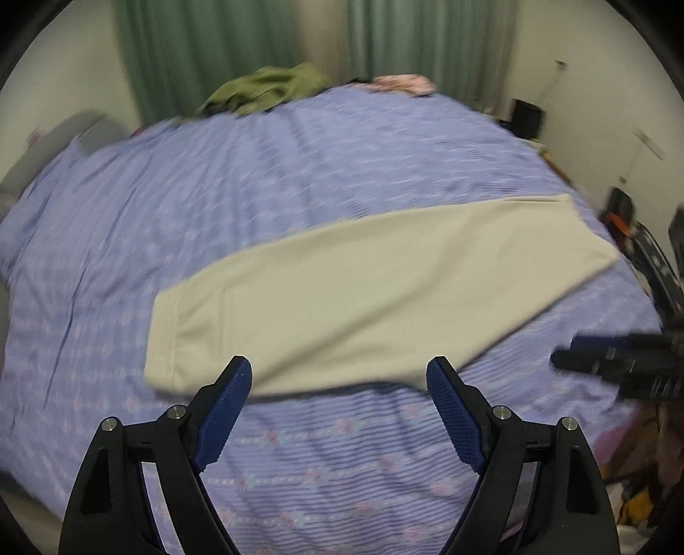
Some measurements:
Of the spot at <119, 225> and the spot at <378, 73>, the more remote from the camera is the spot at <378, 73>.
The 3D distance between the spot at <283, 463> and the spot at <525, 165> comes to 939 millimeters.
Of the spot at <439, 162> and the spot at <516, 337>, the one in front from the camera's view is the spot at <516, 337>.
